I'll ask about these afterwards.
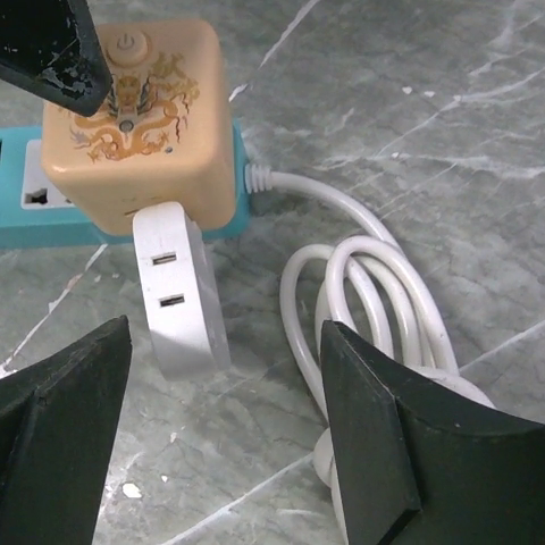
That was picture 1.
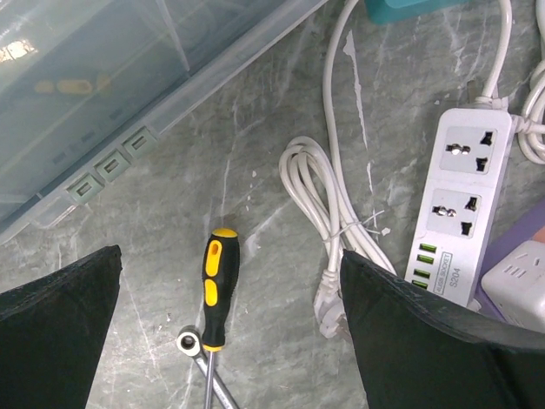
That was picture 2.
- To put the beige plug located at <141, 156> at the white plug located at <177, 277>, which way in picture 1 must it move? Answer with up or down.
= down
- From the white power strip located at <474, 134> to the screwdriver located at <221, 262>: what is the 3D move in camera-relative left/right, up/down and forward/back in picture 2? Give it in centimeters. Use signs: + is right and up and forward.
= [-19.2, -9.9, +1.8]
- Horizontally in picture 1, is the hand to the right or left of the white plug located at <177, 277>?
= right
